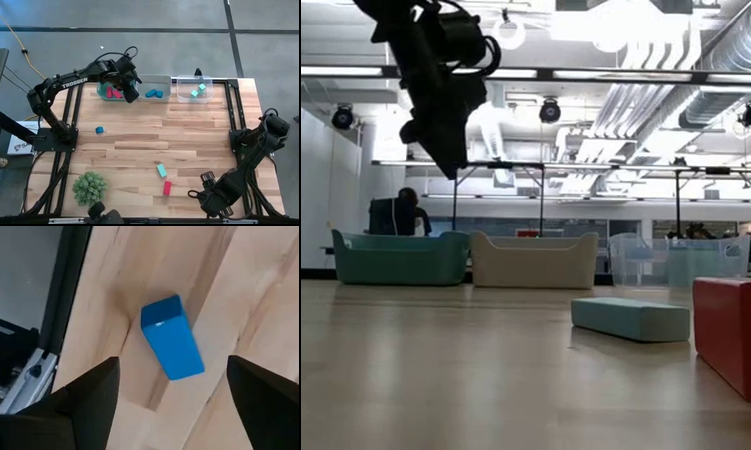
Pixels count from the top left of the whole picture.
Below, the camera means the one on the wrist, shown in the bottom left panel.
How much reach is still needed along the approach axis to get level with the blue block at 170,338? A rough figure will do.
5 cm.

